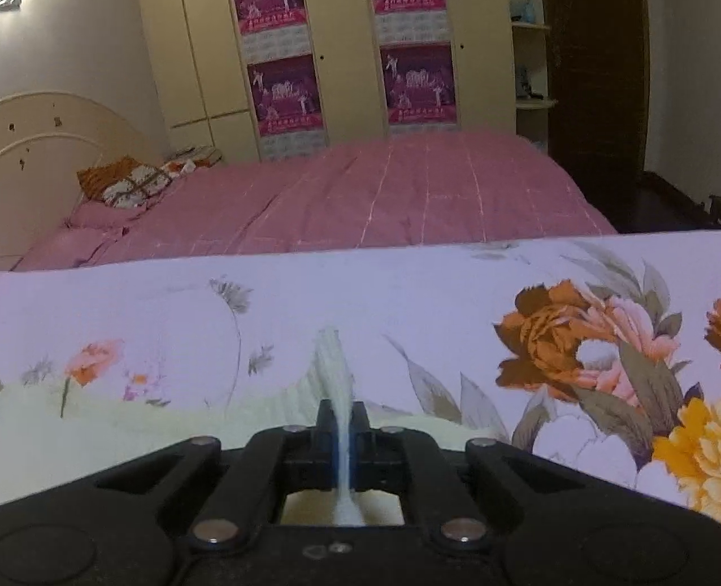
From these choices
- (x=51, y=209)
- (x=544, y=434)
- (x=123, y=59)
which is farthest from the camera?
(x=123, y=59)

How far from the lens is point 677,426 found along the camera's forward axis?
174mm

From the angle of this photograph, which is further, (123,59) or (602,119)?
(602,119)

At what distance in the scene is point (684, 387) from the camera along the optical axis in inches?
7.61

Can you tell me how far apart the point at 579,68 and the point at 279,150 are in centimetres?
217.9

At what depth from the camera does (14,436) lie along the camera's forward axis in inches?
8.68

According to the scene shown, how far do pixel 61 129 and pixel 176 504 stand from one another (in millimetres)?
1978

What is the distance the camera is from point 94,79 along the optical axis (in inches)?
63.01

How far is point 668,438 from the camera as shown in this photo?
17.0cm

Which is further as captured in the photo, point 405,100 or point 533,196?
point 405,100

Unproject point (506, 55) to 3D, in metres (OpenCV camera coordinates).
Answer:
(0.836, -1.360, 2.017)

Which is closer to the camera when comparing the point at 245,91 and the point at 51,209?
the point at 51,209

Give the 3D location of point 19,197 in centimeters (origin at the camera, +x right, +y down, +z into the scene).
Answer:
(-130.2, -39.0, 119.2)

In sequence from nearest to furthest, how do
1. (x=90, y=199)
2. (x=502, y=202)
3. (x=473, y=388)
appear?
(x=473, y=388) → (x=502, y=202) → (x=90, y=199)

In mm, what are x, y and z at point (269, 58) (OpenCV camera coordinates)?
(-502, -1334, 2077)

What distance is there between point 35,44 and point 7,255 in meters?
0.973

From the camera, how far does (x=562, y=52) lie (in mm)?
2349

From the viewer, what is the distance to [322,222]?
1079 mm

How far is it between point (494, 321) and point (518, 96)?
8.673ft

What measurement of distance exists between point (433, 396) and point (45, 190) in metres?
1.790

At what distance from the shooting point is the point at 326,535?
2.17 inches

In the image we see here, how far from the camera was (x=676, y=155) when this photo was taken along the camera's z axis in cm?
239.3

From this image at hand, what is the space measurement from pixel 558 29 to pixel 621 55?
0.562m
